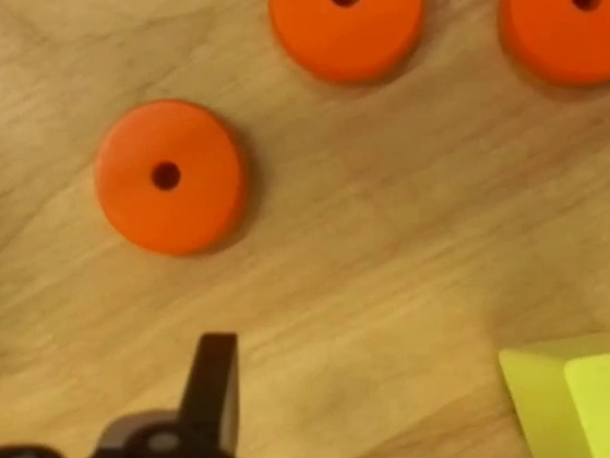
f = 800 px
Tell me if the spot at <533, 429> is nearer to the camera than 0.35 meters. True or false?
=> True.
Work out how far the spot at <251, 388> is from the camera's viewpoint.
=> 0.199 meters.
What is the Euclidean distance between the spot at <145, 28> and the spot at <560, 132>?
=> 0.105 meters.
